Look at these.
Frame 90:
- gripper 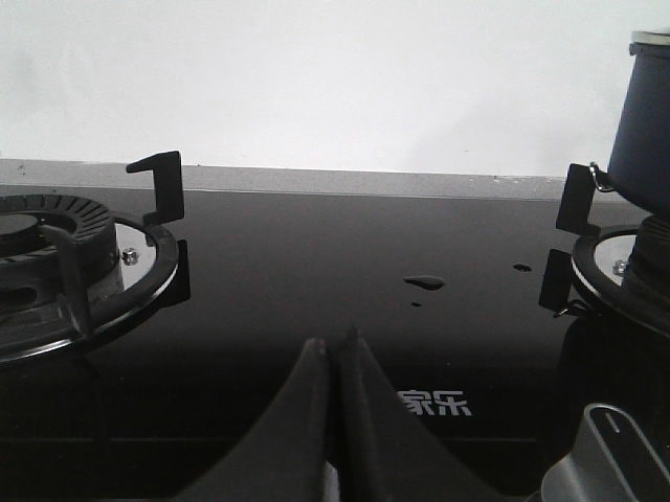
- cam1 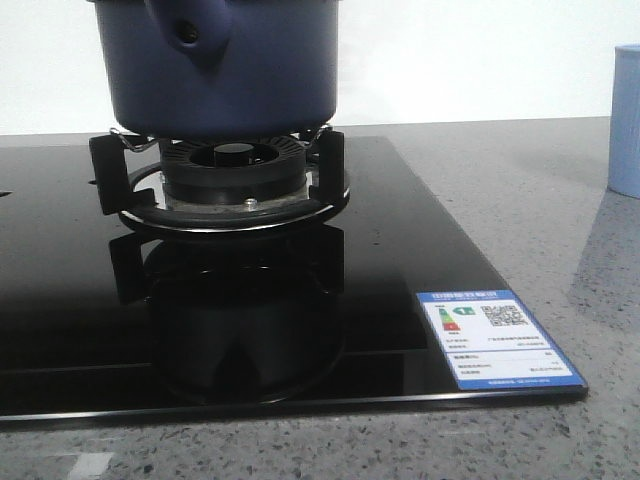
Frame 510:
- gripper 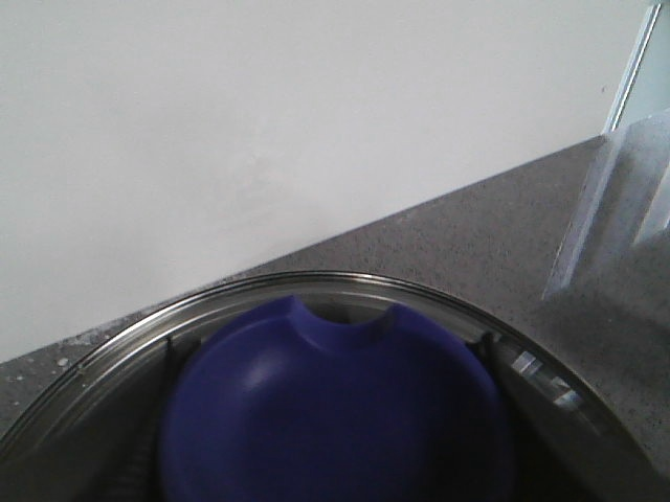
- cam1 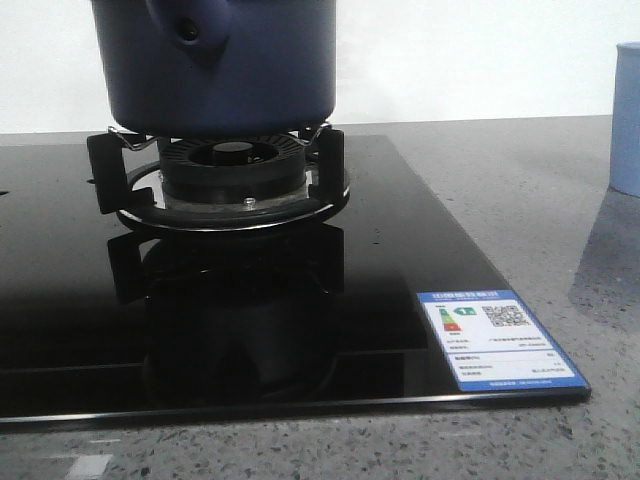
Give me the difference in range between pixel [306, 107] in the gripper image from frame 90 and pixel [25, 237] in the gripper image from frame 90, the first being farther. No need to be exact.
0.24 m
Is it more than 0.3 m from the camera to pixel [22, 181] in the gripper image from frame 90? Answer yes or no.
Yes
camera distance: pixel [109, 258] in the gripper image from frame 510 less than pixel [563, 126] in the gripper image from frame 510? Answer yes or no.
Yes
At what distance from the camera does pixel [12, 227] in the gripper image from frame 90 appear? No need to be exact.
0.29 m
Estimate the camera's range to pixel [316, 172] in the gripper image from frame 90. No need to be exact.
0.55 m
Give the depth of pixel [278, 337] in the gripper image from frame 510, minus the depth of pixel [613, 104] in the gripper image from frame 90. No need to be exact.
-0.45 m
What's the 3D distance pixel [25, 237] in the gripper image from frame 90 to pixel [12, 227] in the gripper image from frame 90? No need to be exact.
0.01 m
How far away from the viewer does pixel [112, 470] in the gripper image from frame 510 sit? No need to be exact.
0.06 m
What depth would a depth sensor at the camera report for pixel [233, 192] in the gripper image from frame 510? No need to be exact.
0.38 m
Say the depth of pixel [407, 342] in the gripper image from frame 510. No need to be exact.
0.09 m
